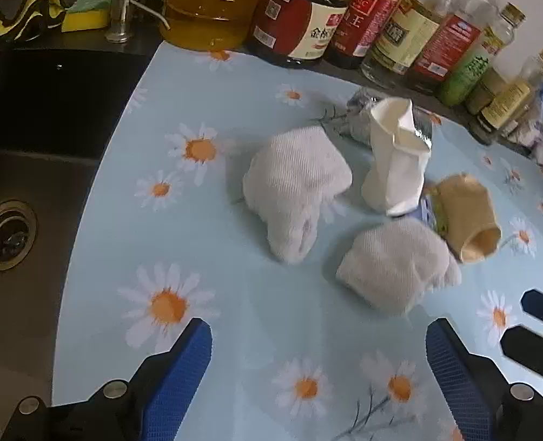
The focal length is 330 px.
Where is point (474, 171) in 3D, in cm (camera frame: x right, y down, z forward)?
(27.2, -7.1, 39.0)

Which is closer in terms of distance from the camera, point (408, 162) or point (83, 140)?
point (408, 162)

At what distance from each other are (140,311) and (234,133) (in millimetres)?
177

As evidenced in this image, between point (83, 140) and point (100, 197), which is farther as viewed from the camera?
point (83, 140)

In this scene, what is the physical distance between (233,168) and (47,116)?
12.72 inches

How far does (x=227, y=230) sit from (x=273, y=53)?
23.9 centimetres

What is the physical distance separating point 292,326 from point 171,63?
0.971 ft

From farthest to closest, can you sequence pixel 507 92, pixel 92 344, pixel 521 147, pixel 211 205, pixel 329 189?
pixel 521 147 → pixel 507 92 → pixel 211 205 → pixel 329 189 → pixel 92 344

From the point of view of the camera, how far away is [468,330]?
0.256 metres

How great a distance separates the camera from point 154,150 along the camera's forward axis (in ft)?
0.869

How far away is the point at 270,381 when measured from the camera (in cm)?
19.7

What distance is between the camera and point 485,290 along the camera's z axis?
286 mm

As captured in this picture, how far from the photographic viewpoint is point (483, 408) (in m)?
0.060

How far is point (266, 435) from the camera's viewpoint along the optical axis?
0.177 metres

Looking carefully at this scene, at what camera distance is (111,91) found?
361mm

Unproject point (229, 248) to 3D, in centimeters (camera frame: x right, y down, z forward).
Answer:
(-3.0, 2.0, 23.9)

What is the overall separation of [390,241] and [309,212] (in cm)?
7.0

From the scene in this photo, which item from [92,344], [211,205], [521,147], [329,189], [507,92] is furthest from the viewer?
[521,147]

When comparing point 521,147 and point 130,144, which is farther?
point 521,147

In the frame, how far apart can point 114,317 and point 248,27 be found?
350mm

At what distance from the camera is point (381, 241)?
23.9 centimetres

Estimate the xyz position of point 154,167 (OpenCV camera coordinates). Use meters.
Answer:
(-0.095, -0.043, 0.257)

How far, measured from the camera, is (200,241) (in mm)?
236
